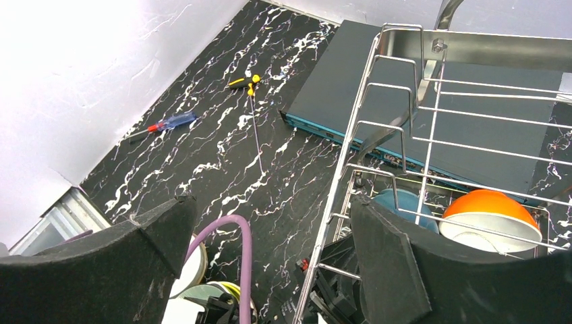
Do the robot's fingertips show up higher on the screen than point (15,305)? yes
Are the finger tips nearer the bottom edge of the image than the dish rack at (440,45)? yes
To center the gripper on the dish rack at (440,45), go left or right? right
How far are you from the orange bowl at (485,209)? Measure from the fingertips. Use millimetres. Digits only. 372
